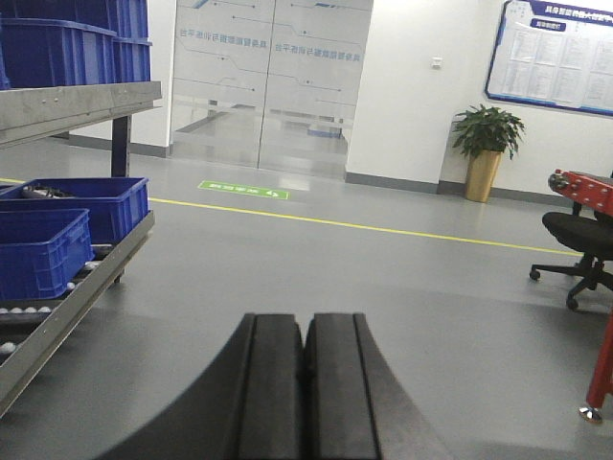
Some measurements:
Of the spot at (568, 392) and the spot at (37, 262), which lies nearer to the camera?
the spot at (37, 262)
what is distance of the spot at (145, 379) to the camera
5.0 feet
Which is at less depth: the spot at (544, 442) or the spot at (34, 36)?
the spot at (34, 36)
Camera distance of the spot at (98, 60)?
4.3 feet
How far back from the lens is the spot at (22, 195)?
6.0 feet
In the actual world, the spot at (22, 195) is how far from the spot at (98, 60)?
2.6 feet
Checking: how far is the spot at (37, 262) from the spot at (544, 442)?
5.2 feet
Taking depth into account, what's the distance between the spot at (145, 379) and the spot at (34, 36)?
3.4 feet
